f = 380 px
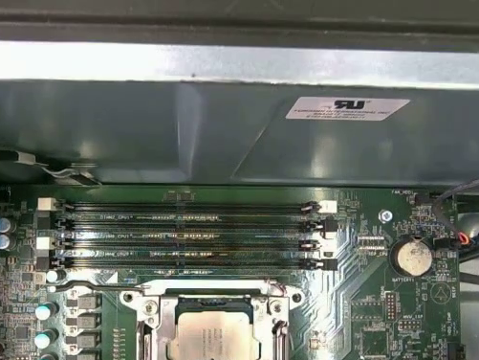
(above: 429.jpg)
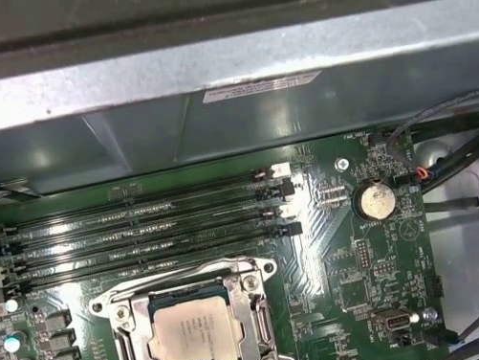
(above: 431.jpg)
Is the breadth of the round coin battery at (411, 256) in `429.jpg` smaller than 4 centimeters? yes
